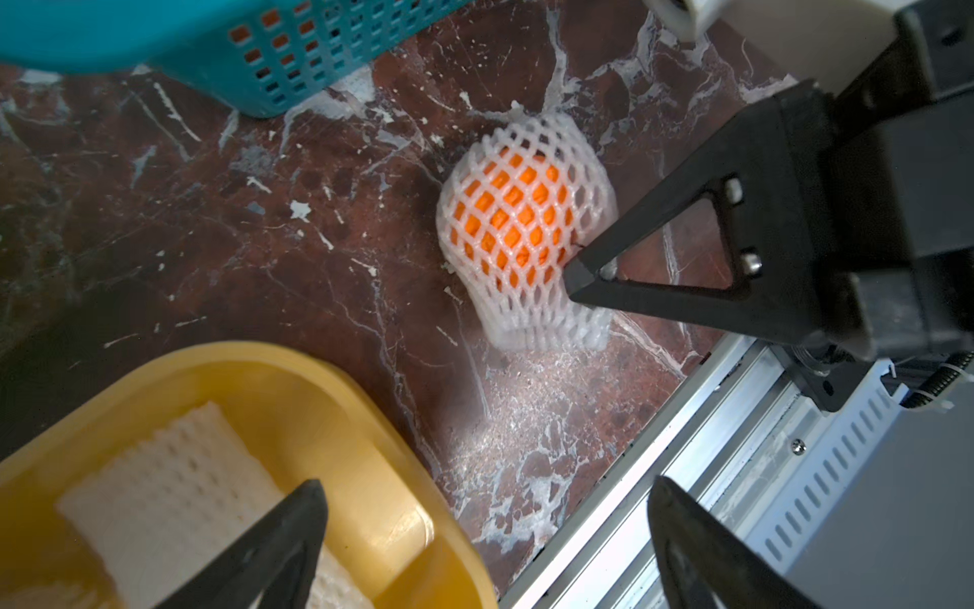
To point right at the orange at 512,215, the image-frame shift for the gripper is up.
The left/right gap between the gripper fingers and the orange at 512,215 measures 0.012 meters to the right.
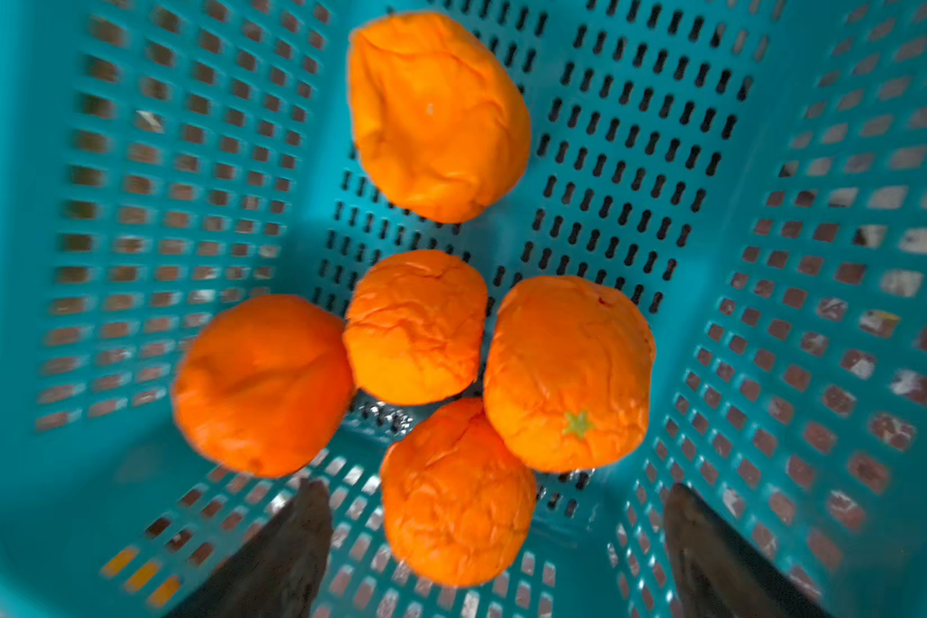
To point right at the blue basket at 901,117, the image-frame shift for the gripper is up.
The left/right gap between the gripper fingers and the blue basket at 901,117 measures 0.115 meters to the right.
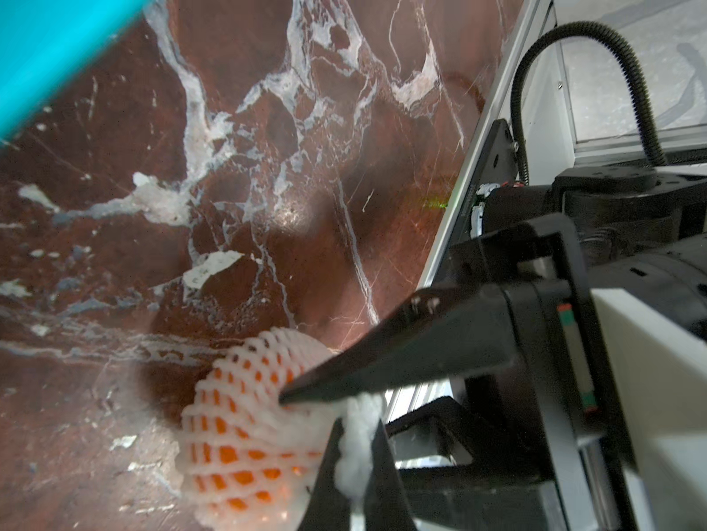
To point right at the wrapped orange at 231,455, the image-frame shift for the gripper is down.
The left/right gap between the gripper fingers and the wrapped orange at 231,455 measures 0.046 meters to the left.
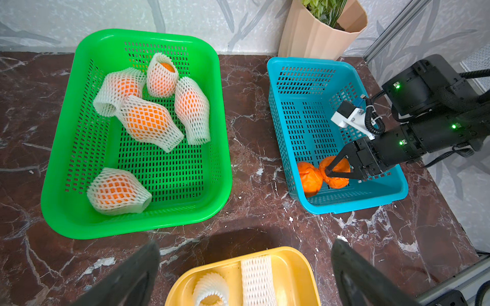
To point right at the yellow tray at 299,264, the image-frame shift for the gripper is down.
The left/right gap between the gripper fingers and the yellow tray at 299,264 measures 0.103 meters to the right.
